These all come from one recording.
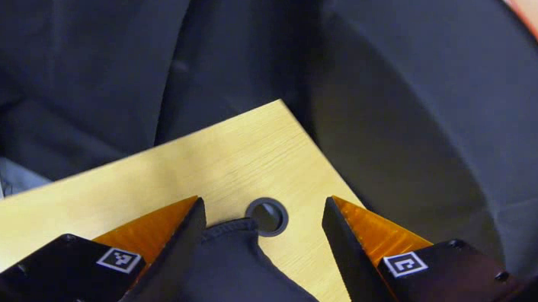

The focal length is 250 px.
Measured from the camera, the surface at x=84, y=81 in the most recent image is 17 inches away.
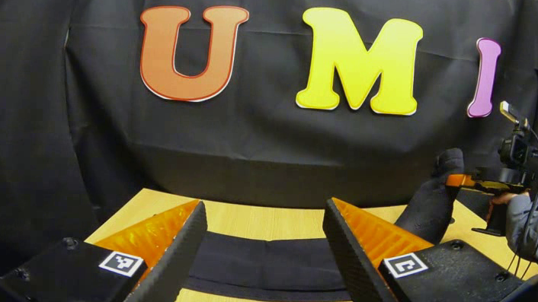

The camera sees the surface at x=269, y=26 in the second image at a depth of 18 inches.
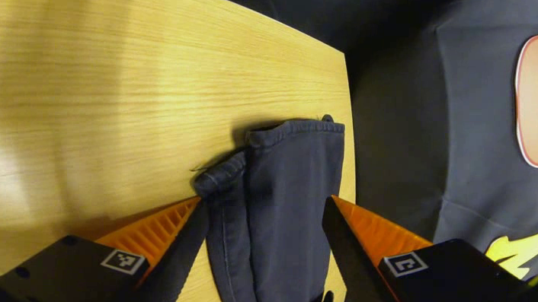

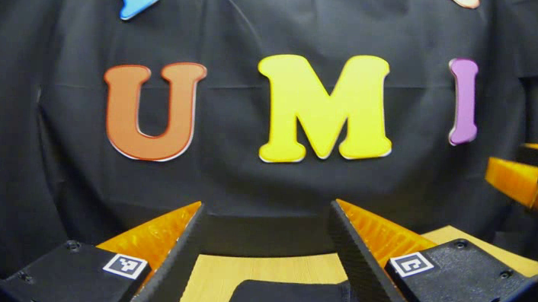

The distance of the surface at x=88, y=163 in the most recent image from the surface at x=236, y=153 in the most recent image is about 19 inches.
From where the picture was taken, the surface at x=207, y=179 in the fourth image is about 25 inches away.
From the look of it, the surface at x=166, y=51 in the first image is 16 inches from the camera.
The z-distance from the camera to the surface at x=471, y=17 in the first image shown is 5 inches.
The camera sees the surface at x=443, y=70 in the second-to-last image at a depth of 12 inches.
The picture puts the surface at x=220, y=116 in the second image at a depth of 21 inches.
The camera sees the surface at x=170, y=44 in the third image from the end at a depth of 19 inches.
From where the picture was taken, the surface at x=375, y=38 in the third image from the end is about 19 inches away.
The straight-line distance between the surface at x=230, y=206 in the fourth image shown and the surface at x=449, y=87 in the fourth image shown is 31 inches.
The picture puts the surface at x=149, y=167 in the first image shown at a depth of 9 inches.
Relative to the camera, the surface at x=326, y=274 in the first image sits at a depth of 10 inches.
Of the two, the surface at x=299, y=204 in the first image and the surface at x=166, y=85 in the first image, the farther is the surface at x=166, y=85 in the first image.
